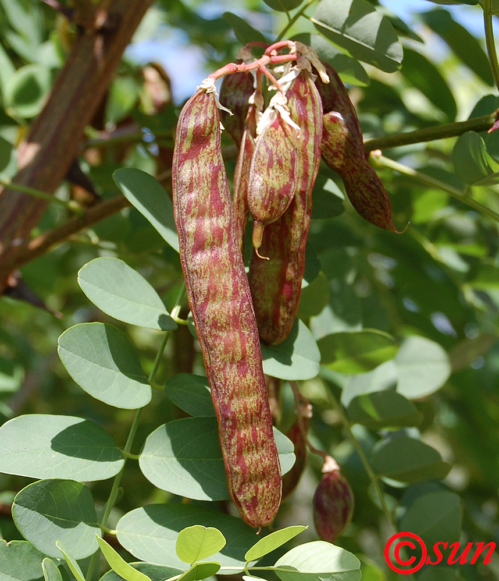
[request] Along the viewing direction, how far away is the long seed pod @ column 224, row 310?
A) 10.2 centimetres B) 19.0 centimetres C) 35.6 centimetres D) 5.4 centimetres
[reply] B) 19.0 centimetres
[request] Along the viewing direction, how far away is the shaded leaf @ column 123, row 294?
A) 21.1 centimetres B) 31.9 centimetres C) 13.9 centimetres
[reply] A) 21.1 centimetres
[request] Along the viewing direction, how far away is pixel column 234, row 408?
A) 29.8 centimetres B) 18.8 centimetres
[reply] B) 18.8 centimetres
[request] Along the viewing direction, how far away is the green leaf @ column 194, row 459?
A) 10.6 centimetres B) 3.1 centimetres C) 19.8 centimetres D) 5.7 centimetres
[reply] C) 19.8 centimetres
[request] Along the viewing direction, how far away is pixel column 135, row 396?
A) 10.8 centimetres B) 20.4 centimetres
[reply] B) 20.4 centimetres
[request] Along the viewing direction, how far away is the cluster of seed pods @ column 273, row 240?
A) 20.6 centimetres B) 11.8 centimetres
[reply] A) 20.6 centimetres
